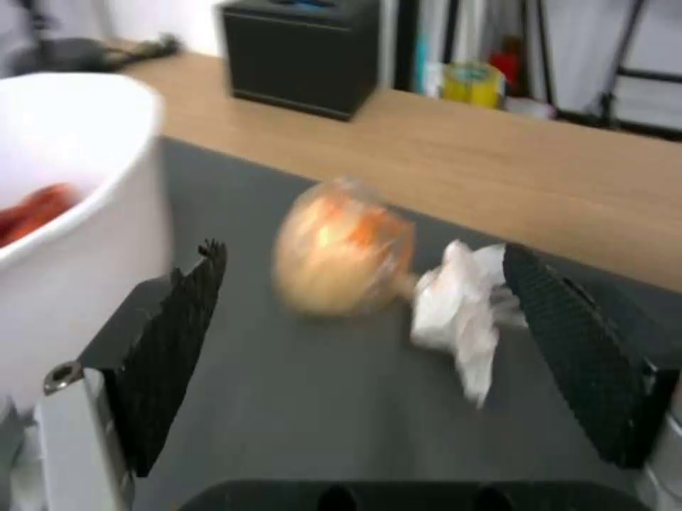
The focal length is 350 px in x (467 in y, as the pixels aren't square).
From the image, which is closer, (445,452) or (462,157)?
(445,452)

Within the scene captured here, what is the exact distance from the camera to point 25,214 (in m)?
0.269

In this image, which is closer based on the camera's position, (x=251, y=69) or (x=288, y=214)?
(x=288, y=214)

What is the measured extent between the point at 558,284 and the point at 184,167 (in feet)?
1.219

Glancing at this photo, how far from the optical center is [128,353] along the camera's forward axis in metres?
0.073

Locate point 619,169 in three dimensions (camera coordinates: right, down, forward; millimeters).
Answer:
(297, -71, 367)

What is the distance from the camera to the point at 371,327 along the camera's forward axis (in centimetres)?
24.2

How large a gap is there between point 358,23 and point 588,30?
2388 mm

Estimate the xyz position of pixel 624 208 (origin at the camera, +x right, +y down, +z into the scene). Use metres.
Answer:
(0.266, -0.036, 0.324)

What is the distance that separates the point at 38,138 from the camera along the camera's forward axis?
297 mm

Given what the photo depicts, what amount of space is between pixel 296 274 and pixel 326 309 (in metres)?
0.028

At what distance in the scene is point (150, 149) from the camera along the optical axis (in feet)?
0.726

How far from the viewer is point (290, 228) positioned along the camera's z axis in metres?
0.239

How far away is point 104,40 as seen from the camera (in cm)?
73.3

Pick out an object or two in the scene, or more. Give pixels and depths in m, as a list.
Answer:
- wad [334, 240]: 0.228 m

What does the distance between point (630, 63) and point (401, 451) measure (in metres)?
2.750

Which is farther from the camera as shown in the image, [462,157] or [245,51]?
[245,51]

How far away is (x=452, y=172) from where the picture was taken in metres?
0.365
